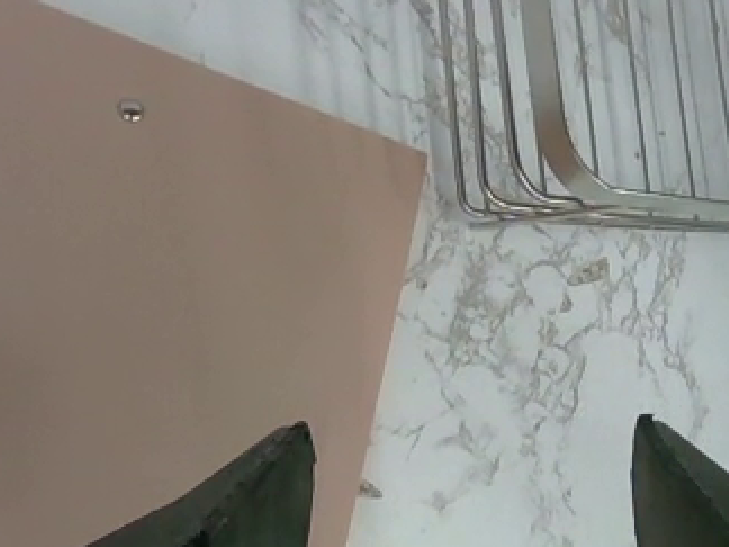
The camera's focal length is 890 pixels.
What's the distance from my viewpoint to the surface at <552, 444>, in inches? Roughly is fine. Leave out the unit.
15

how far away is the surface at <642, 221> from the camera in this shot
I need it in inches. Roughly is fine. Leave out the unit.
16

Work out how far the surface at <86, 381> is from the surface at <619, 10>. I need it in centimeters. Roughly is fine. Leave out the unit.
32

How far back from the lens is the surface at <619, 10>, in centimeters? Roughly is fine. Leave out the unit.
45

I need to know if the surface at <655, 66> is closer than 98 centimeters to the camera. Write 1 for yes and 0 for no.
1

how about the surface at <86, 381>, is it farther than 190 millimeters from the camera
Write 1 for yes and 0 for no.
1

